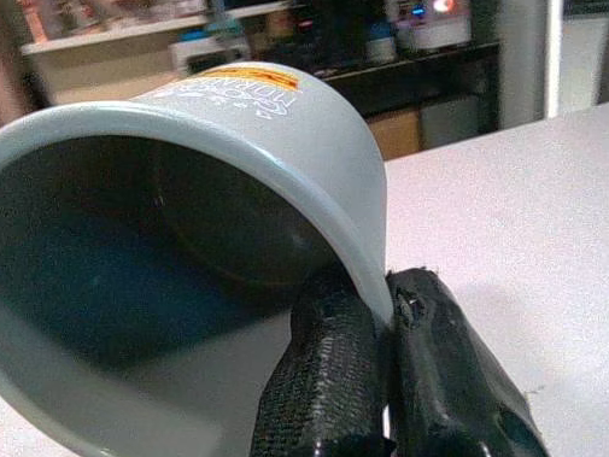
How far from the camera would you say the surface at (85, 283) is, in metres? 0.111 meters
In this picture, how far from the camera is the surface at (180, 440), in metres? 0.103 meters
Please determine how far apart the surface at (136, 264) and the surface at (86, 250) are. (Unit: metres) 0.020 meters
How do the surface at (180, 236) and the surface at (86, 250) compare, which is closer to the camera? the surface at (86, 250)
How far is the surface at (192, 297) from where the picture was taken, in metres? 0.143 meters
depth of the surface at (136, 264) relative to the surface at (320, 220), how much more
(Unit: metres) 0.057 meters
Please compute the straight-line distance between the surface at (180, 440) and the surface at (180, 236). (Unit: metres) 0.064 meters
